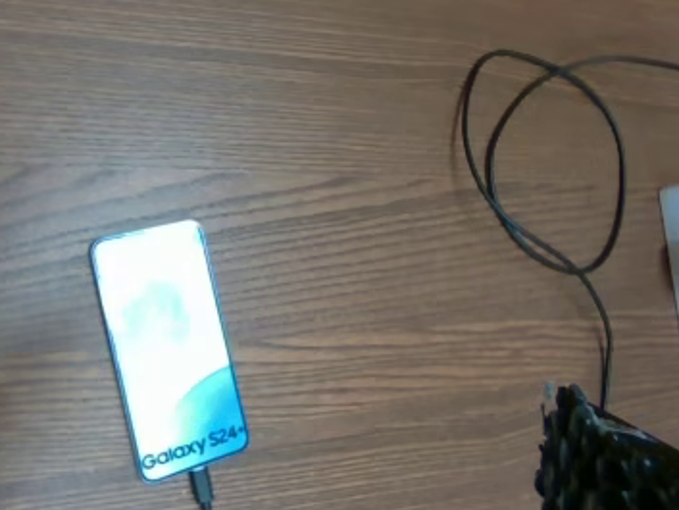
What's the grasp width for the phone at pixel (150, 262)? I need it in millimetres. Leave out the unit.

74

